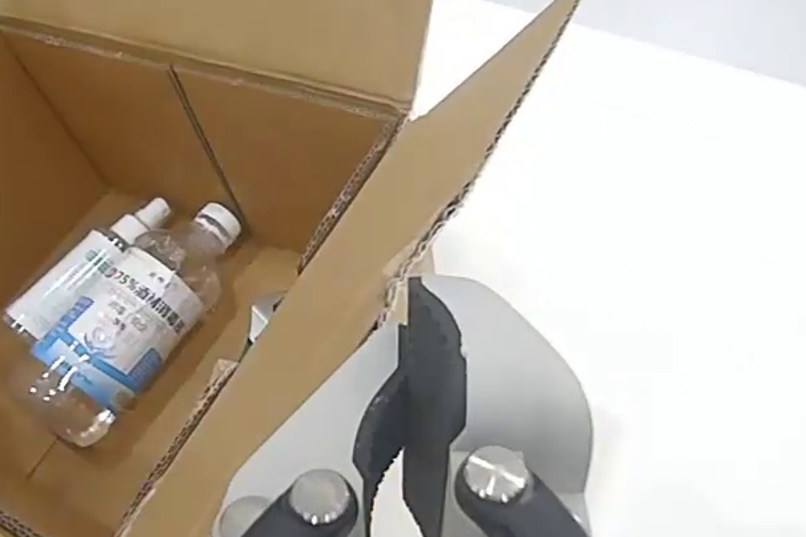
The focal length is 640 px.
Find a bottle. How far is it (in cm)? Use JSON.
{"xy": [151, 291], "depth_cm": 39.0}
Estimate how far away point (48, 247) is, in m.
0.48
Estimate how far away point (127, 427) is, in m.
0.42
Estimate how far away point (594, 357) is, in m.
0.40
